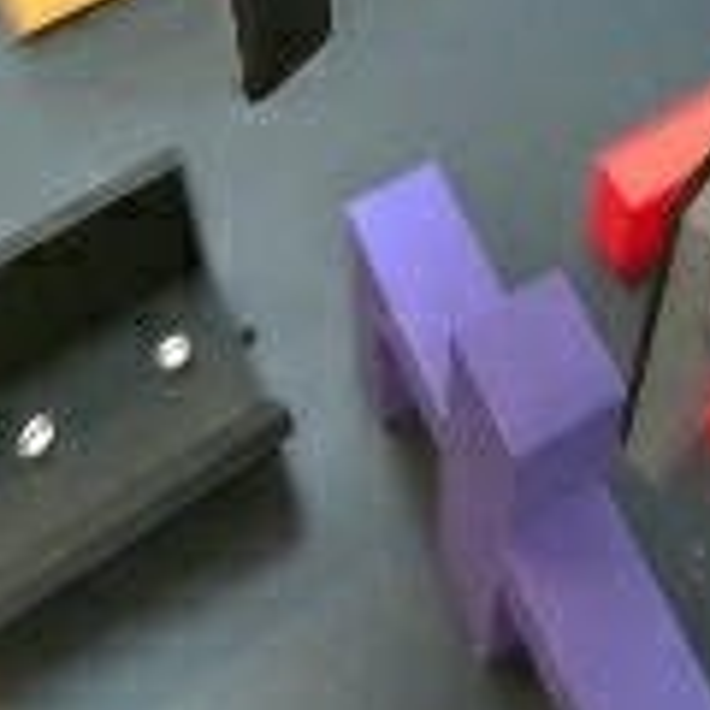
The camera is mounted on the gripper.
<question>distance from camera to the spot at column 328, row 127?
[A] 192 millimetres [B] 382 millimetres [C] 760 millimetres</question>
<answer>[B] 382 millimetres</answer>
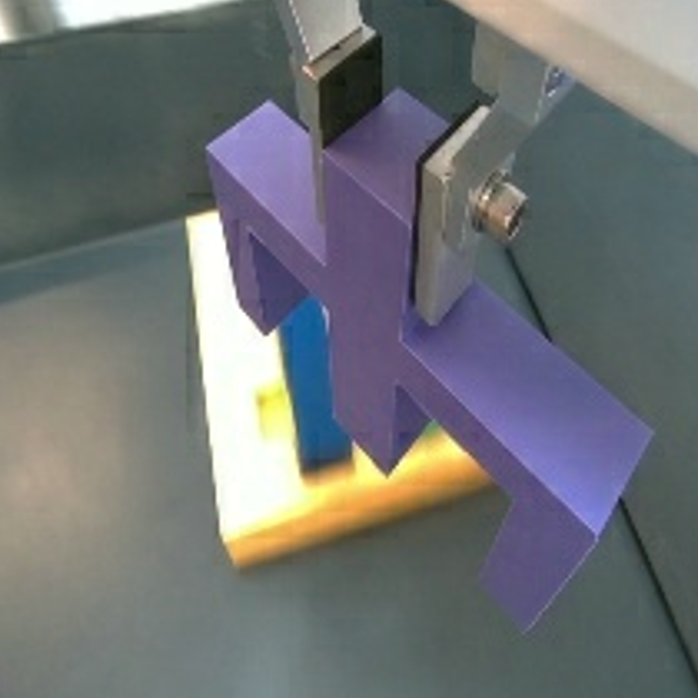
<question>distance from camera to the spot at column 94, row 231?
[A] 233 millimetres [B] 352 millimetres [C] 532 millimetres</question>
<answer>[C] 532 millimetres</answer>
